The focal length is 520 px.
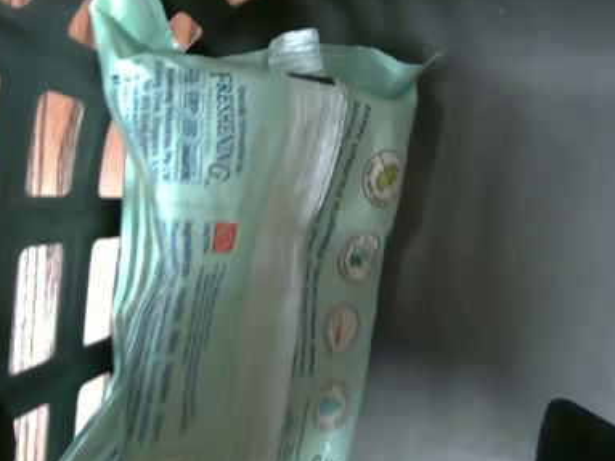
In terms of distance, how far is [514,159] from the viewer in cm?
14.1

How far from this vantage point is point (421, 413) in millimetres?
147

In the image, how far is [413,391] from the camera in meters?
0.15

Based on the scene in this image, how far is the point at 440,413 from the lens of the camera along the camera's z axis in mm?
147

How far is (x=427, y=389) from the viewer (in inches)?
5.77

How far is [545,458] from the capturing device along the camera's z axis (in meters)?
0.10

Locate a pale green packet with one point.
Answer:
(236,259)
